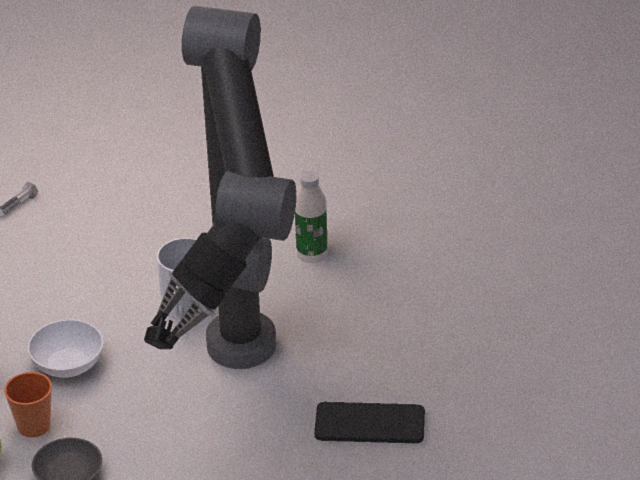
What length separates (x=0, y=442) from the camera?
119.32 inches

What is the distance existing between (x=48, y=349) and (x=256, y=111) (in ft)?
2.067

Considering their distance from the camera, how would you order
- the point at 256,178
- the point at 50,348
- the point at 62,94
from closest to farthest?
the point at 256,178 → the point at 50,348 → the point at 62,94

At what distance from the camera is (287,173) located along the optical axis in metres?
3.584

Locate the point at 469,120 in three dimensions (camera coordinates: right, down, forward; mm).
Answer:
(263, -210, 3689)

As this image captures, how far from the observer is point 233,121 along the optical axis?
2804 mm

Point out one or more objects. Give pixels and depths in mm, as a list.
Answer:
- phone [369,422]: 3095 mm

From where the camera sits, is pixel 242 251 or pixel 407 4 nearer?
pixel 242 251

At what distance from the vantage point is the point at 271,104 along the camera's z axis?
3.742 meters

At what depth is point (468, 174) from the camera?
3569 millimetres

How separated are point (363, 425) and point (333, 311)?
0.270m

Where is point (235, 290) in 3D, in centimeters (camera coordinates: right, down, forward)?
(-12.6, 7.5, 313.0)

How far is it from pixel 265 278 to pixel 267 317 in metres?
0.118

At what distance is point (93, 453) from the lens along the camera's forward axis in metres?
3.052

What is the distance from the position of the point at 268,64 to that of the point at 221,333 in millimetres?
787

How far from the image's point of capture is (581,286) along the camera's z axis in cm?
333.4

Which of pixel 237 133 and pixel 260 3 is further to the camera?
pixel 260 3

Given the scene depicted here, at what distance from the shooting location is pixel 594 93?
374.3 centimetres
